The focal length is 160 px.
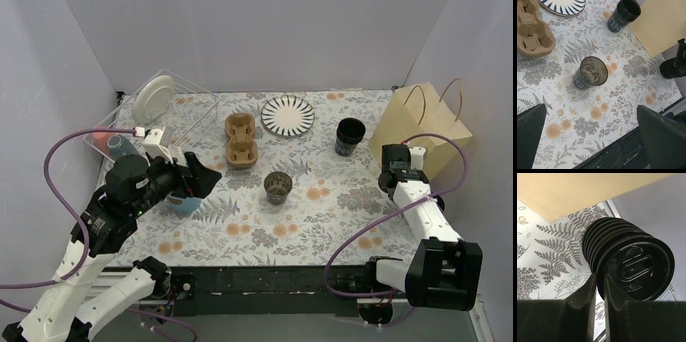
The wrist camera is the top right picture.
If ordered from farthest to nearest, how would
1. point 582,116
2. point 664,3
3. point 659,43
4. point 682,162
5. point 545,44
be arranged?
point 659,43
point 664,3
point 582,116
point 545,44
point 682,162

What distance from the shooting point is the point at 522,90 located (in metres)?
0.41

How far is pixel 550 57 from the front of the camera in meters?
0.48

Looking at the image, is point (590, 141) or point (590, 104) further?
point (590, 104)

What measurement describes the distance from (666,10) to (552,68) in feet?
1.55

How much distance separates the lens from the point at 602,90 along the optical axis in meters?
0.55

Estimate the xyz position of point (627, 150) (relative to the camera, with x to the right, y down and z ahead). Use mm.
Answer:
(88, 224, 523)

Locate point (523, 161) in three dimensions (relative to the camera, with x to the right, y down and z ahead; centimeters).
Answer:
(-5.2, 5.1, 9.9)

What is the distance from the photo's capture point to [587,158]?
1.454 ft

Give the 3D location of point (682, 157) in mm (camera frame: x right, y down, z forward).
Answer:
(39, 34, 74)

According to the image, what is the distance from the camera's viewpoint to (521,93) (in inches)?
15.98

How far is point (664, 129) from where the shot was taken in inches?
3.70

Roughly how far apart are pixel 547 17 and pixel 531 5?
0.08m

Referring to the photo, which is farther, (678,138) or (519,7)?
(519,7)

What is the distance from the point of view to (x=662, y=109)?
68.0 centimetres

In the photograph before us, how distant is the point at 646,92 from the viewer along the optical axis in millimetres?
661

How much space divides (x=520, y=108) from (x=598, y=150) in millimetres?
256

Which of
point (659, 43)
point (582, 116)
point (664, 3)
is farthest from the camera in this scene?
point (659, 43)

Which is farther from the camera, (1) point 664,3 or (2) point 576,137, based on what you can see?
(1) point 664,3

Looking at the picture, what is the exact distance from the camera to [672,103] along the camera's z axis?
728mm

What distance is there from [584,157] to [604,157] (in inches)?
2.72

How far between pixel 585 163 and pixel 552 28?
443 mm

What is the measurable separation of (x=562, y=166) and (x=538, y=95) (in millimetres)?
203
